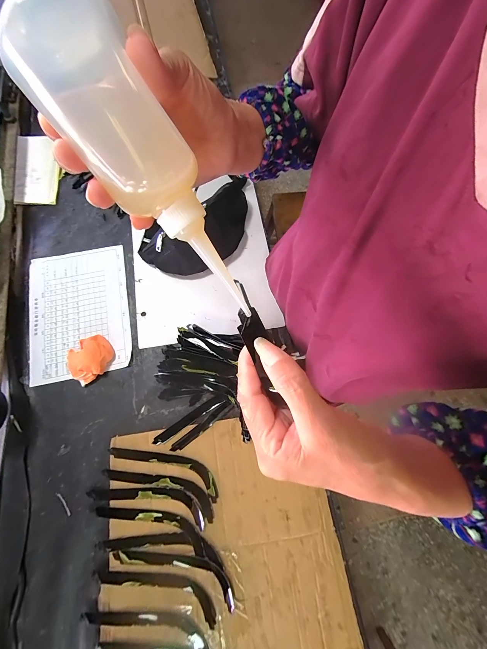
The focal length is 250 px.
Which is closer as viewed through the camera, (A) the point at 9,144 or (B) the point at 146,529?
(B) the point at 146,529

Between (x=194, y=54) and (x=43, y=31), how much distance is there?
118.4 centimetres

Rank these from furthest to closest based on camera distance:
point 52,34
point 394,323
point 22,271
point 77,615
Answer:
point 22,271 → point 77,615 → point 394,323 → point 52,34

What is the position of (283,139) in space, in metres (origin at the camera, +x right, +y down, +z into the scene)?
(0.038, -0.184, 0.239)

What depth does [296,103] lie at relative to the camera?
257 mm

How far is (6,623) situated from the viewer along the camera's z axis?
41.8cm

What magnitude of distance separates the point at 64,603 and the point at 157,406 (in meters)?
0.331

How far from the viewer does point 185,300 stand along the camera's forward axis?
0.567 meters

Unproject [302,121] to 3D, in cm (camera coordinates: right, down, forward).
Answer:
(6.1, -21.8, 25.7)

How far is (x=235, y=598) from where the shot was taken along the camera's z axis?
46.1 centimetres

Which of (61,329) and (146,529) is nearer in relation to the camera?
(146,529)

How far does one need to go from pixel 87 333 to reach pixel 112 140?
48.2 cm

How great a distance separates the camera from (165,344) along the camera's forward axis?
54.2cm

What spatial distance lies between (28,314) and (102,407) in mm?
273

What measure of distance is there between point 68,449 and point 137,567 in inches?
9.30

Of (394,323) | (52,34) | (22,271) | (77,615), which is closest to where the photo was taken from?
(52,34)

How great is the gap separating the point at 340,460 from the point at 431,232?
17.4 centimetres

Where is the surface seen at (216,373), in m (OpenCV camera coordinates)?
(-0.056, 0.093, 0.508)

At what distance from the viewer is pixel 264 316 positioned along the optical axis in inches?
22.33

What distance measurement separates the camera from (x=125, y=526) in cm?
46.8

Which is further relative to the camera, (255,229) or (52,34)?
(255,229)

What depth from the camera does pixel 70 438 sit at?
1.617 feet

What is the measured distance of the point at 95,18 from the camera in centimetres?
11.4
